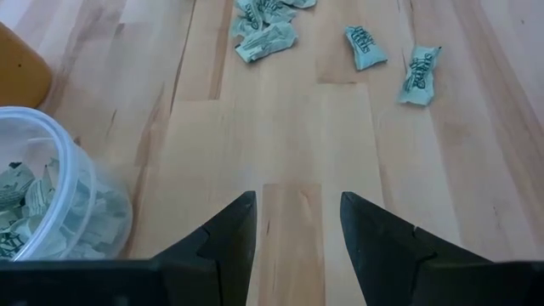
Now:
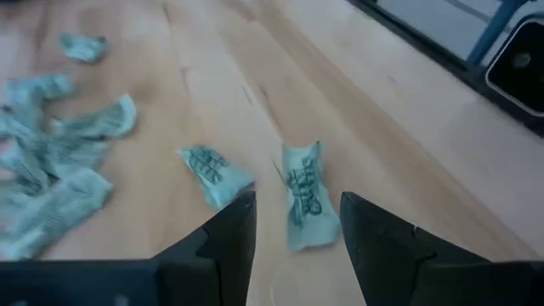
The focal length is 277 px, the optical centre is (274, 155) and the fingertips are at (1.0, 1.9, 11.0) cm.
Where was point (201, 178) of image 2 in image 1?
[356, 46]
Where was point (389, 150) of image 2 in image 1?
[488, 70]
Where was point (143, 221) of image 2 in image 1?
[313, 62]
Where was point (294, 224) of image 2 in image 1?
[405, 89]
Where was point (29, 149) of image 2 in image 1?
[255, 1]
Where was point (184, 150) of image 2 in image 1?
[349, 27]
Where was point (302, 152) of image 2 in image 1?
[426, 50]
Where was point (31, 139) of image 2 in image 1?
out of view
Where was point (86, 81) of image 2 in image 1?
out of view
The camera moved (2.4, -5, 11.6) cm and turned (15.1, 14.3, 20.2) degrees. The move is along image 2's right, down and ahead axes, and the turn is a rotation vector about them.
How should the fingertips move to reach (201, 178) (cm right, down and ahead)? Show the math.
Match in image 1: (356, 46)
Lens distortion: small
Corrected for the turn = (356, 46) rotated by (-15.1, -14.3, -20.2) degrees = (256, 117)
Disparity in y = 117 - 178 = -61 px
Pixels from centre = 117 - 155 = -38 px
Depth = (focal length * move down - pixels from centre * move ahead) / disparity = (277 * (-5) - (-38) * 11.6) / (-61) = (-1385 - (-440.8)) / (-61) = -944.2 / (-61) = 15.5 cm
Right of the camera = (x - centre x) * depth / focal length = (201 - 274) * 15.5 / 277 = -4.1 cm
Down from the camera = (y - centre y) * depth / focal length = (178 - 155) * 15.5 / 277 = 1.3 cm
From the fingertips = (right, down, depth) - fingertips = (-4.1, 1.3, 15.5) - (1.0, 1.9, 11.0) = (-5.1, -0.6, 4.5) cm
Between the fingers? no
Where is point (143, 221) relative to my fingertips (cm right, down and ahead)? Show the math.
Match in image 1: (313, 62)
Lens distortion: small
Corrected for the turn = (313, 62) rotated by (-15.1, -14.3, -20.2) degrees = (224, 141)
Disparity in x = 224 - 143 = 81 px
Pixels from centre = 224 - 274 = -50 px
Depth = (focal length * move right - pixels from centre * move ahead) / disparity = (277 * 2.4 - (-50) * 11.6) / 81 = (664.8 - (-580)) / 81 = 1244.8 / 81 = 15.4 cm
Right of the camera = (x - centre x) * depth / focal length = (143 - 274) * 15.4 / 277 = -7.3 cm
Down from the camera = (y - centre y) * depth / focal length = (221 - 155) * 15.4 / 277 = 3.7 cm
From the fingertips = (right, down, depth) - fingertips = (-7.3, 3.7, 15.4) - (1.0, 1.9, 11.0) = (-8.3, 1.8, 4.4) cm
Between the fingers? no
